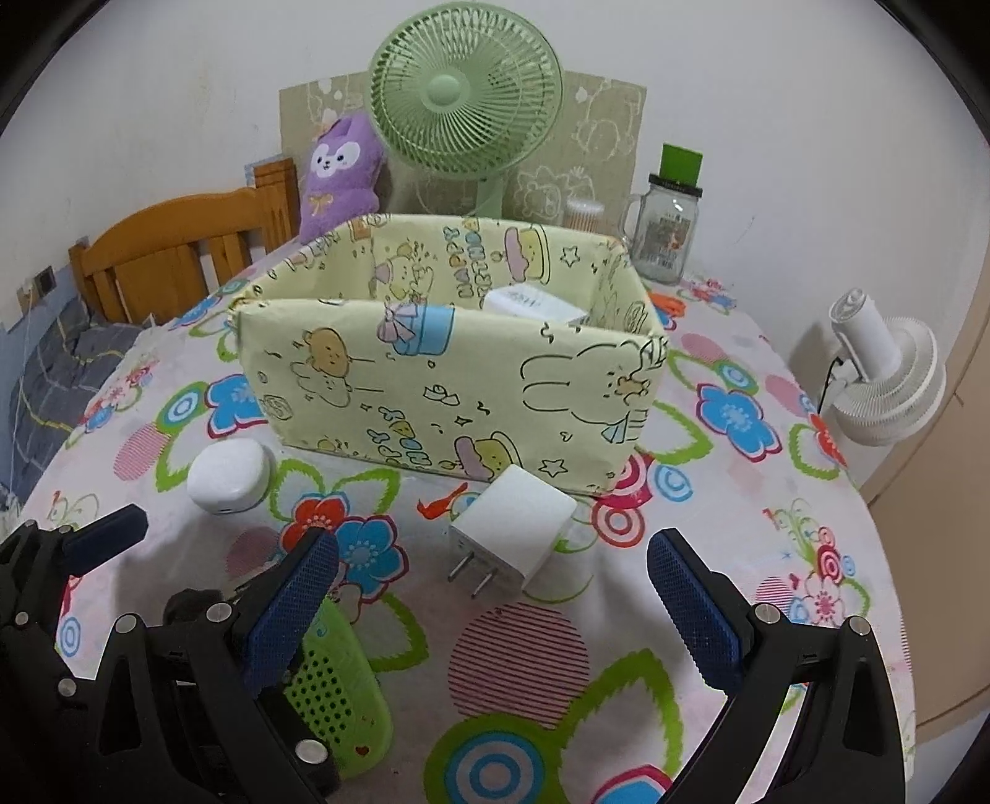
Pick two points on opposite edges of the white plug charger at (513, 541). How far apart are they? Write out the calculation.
Actual size ≈ 4.0 cm
Edge pixels: (466, 508), (543, 563)
Apparent size = sqrt((543 - 466)^2 + (563 - 508)^2) = 95 px
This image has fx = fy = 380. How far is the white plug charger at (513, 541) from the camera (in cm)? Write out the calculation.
Distance from the camera = focal length * actual size / apparent size = 380 * 4.0 / 95 = 16.0 cm
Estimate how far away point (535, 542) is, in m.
0.15
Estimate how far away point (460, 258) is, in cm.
25.5
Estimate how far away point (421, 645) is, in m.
0.14
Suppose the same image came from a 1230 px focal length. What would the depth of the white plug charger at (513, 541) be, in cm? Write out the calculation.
Distance from the camera = focal length * actual size / apparent size = 1230 * 4.0 / 95 = 51.8 cm
